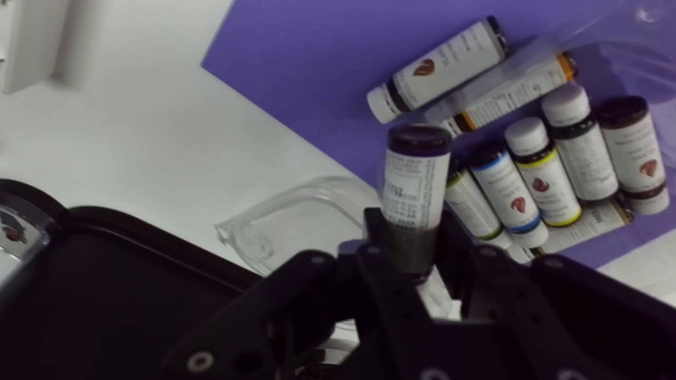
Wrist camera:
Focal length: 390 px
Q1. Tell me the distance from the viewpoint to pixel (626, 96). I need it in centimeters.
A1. 22.6 centimeters

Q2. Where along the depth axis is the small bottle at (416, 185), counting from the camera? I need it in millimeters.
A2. 149 millimeters

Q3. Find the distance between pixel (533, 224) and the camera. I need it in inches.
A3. 10.1 inches

